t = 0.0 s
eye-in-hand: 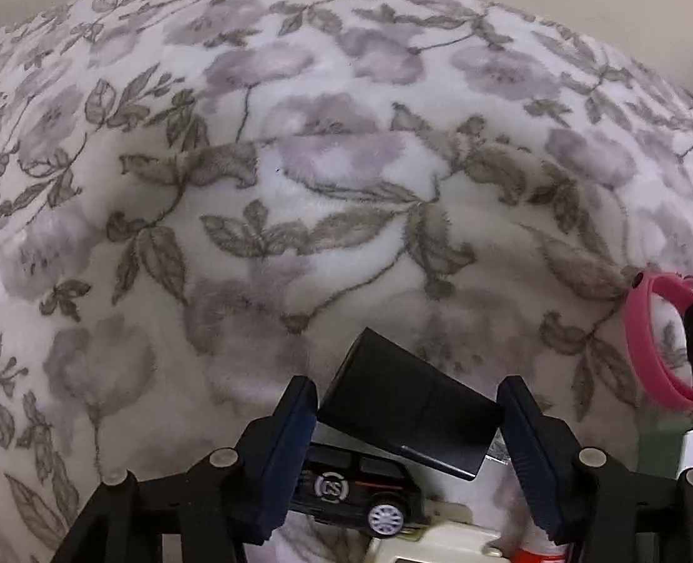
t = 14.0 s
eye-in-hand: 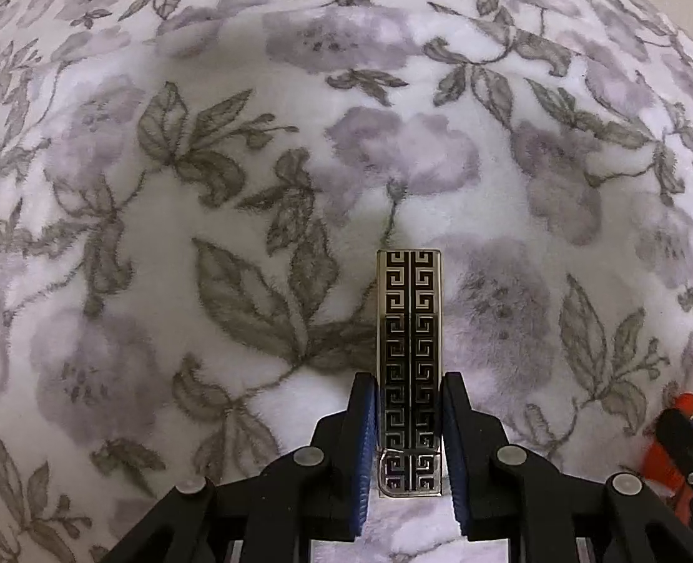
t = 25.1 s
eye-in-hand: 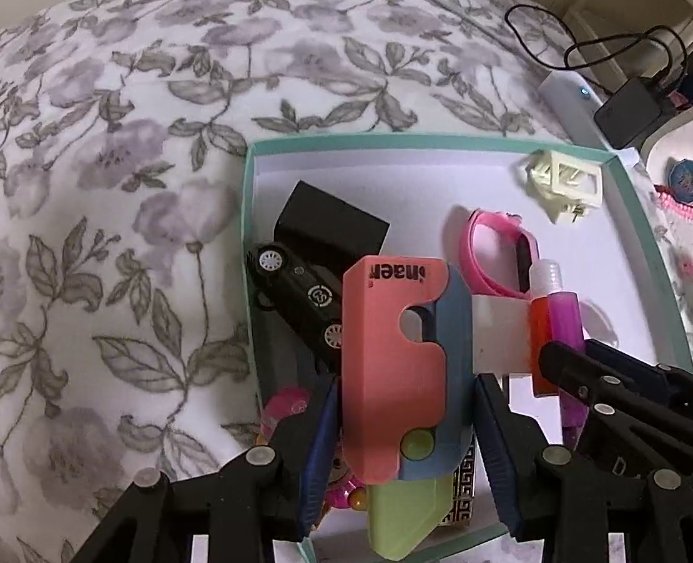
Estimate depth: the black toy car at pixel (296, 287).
~0.156 metres
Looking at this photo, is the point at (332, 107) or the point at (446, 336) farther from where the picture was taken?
the point at (332, 107)
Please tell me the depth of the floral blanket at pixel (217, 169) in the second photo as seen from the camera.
~0.150 metres
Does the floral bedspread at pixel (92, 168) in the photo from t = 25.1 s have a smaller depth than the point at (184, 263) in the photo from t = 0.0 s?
no
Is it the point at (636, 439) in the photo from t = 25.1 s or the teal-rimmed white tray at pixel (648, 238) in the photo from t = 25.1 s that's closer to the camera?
the point at (636, 439) in the photo from t = 25.1 s
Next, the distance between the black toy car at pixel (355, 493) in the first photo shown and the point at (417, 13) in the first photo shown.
~0.289 metres
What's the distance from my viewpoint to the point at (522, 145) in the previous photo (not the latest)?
~0.160 metres
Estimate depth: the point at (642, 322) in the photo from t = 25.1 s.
~0.234 metres
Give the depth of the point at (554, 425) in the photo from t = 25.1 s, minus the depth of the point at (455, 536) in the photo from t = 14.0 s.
0.074 metres
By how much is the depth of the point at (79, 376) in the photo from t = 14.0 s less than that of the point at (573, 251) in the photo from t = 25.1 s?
0.115 metres
